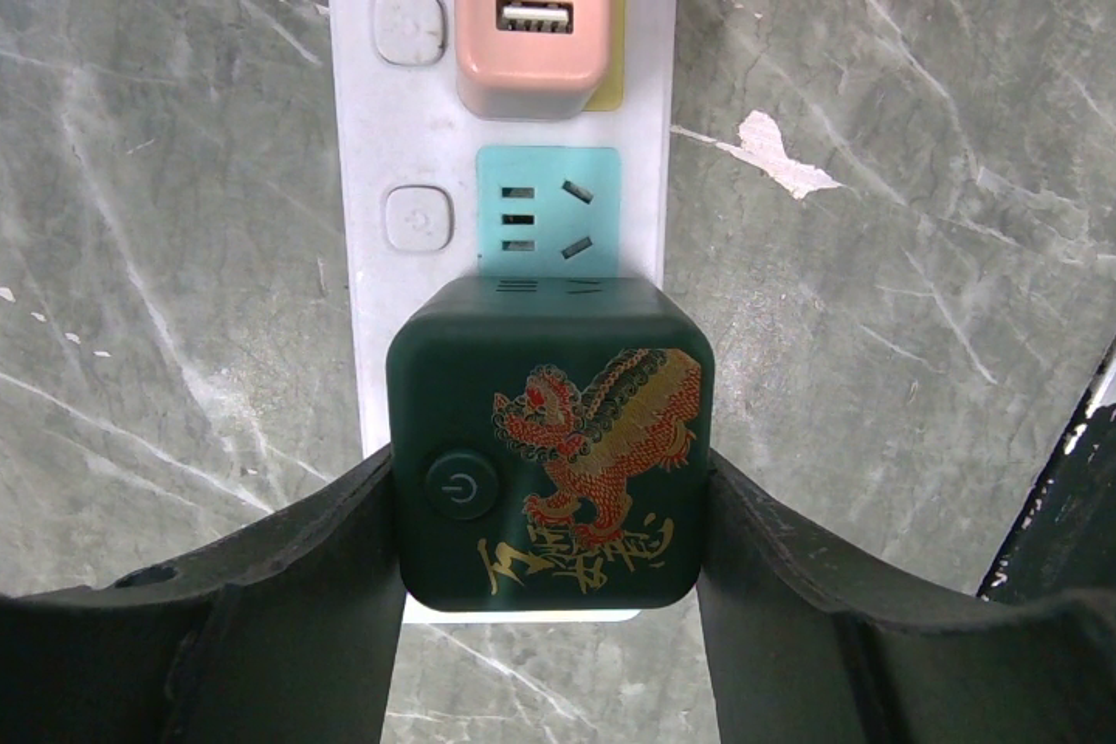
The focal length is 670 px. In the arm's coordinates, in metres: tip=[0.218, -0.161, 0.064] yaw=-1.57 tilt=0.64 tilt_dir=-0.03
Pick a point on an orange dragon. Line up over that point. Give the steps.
Orange dragon: at (603, 433)
Going straight down, the gripper lands at: (558, 454)
Gap right in the picture ≈ 0.009 m
Gap up in the picture ≈ 0.017 m
Picture right, in the arm's axes = (cos(yaw), sin(yaw)) = (cos(-1.57), sin(-1.57)) = (0.001, -1.000)
Picture up, in the arm's axes = (-sin(yaw), cos(yaw)) = (1.000, 0.001)
Move = gap right × picture right + gap up × picture up = 0.009 × (0.001, -1.000) + 0.017 × (1.000, 0.001) = (0.017, -0.009) m
New position = tip + move = (0.218, -0.161) + (0.017, -0.009) = (0.235, -0.170) m
Distance to move = √(0.017² + (-0.009)²) = 0.019 m
Lined up already (within 0.02 m)? 0.019 < 0.02, so yes
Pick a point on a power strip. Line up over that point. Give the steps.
Power strip: at (416, 138)
Going straight down, the gripper lands at: (558, 454)
Gap right in the picture ≈ -0.033 m
Gap up in the picture ≈ 0.069 m
Picture right, in the arm's axes = (cos(yaw), sin(yaw)) = (cos(-1.57), sin(-1.57)) = (0.001, -1.000)
Picture up, in the arm's axes = (-sin(yaw), cos(yaw)) = (1.000, 0.001)
Move = gap right × picture right + gap up × picture up = -0.033 × (0.001, -1.000) + 0.069 × (1.000, 0.001) = (0.069, 0.033) m
New position = tip + move = (0.218, -0.161) + (0.069, 0.033) = (0.287, -0.128) m
Distance to move = √(0.069² + 0.033²) = 0.076 m
Lined up already (within 0.02 m)? 0.076 ≥ 0.02, so no
